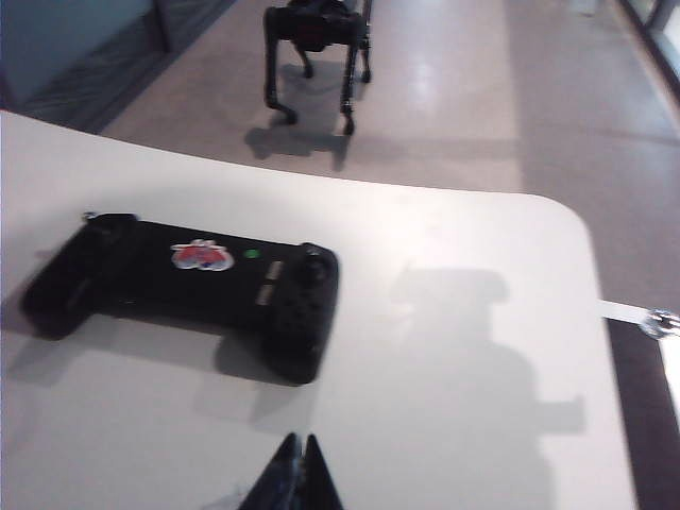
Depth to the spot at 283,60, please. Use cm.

232.1 cm

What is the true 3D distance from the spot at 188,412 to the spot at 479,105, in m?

2.006 m

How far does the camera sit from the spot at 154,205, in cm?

46.2 cm

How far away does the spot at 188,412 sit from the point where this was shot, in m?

0.318 m

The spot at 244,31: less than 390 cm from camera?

yes

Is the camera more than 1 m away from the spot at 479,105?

yes

